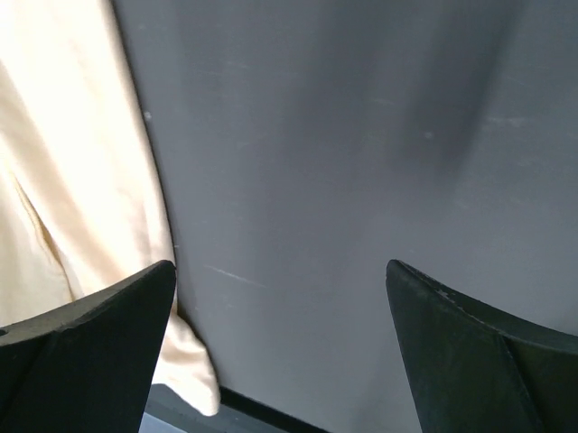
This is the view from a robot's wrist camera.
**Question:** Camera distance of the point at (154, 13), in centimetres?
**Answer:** 18.2 centimetres

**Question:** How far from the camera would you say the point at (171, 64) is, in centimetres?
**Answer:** 19.6 centimetres

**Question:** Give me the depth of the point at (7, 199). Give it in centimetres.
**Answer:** 30.8 centimetres

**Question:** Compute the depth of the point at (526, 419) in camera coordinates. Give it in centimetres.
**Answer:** 6.5 centimetres

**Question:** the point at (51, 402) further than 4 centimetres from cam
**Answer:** yes

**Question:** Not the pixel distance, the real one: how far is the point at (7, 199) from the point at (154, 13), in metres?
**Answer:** 0.236 metres

